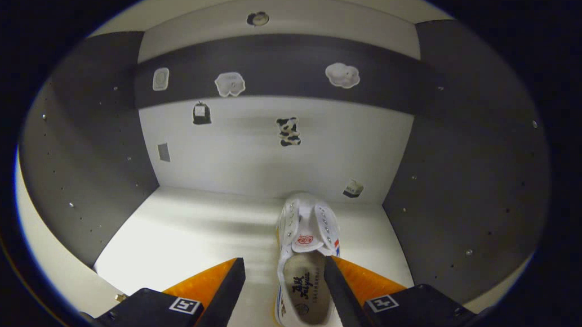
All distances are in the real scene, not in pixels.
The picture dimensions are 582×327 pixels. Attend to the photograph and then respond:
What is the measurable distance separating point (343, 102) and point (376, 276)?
9.43 inches

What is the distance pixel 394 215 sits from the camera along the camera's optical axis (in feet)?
0.870

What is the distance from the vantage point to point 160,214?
259 mm

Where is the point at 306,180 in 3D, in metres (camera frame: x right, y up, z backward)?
(0.026, -0.033, -0.310)

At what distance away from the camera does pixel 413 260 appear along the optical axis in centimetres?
17.3

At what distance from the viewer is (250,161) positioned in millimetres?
298

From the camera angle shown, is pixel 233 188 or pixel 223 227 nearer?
pixel 223 227

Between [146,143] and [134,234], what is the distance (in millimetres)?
209

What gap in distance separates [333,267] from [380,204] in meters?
0.254

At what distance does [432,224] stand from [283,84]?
0.949ft

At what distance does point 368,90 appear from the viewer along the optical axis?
22.6 centimetres

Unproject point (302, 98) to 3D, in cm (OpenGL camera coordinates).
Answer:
(1.7, 10.5, -24.2)

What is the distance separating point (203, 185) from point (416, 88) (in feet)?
1.425

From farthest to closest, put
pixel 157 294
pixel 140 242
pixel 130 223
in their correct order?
pixel 130 223, pixel 140 242, pixel 157 294

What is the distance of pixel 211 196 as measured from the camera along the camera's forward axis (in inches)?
12.77

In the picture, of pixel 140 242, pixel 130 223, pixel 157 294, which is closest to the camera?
pixel 157 294

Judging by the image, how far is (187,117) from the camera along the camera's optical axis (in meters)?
0.260

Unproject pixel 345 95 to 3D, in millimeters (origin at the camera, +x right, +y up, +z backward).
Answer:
(77, 111, -234)

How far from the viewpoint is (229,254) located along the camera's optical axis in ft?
0.679

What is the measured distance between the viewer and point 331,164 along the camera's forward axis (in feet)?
0.953

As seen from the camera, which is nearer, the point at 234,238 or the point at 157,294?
the point at 157,294

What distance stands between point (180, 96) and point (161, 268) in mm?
302

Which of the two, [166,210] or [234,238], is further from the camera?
[166,210]
